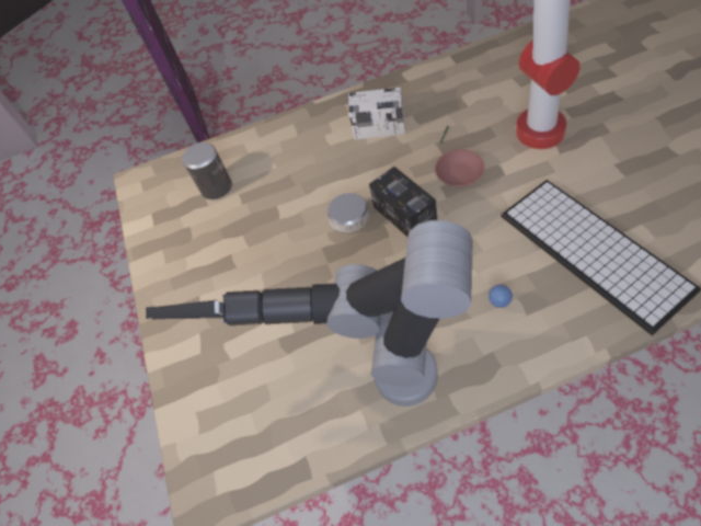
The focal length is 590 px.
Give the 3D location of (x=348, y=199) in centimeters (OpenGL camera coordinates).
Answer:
(-0.3, 12.9, -120.9)

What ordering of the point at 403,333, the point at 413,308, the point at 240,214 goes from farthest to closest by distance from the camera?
the point at 240,214
the point at 403,333
the point at 413,308

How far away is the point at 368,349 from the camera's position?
3.447 ft

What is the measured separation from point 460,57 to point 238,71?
5.329 ft

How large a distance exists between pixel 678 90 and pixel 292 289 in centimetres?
99.1

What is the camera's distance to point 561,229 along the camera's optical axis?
110.0 cm

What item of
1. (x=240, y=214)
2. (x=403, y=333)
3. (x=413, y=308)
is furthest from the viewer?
(x=240, y=214)

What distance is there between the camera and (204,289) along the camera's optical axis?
1.187 meters

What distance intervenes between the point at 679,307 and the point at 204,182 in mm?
955

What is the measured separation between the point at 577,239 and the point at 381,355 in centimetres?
46.8

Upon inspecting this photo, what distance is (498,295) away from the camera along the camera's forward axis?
1019 mm

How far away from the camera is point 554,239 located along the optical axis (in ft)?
3.579

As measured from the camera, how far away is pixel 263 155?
1376 mm

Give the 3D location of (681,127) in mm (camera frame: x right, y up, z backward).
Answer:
(706, 288, -1211)

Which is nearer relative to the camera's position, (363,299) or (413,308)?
(413,308)

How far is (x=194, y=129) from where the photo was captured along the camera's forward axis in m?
2.383

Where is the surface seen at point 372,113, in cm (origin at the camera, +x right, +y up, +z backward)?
(5.0, 32.8, -128.8)

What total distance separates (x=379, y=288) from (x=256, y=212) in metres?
0.562

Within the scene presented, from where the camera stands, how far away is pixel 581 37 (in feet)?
4.669

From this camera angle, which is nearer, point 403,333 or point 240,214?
point 403,333

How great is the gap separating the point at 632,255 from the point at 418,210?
40.0 centimetres

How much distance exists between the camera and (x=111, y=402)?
1937mm
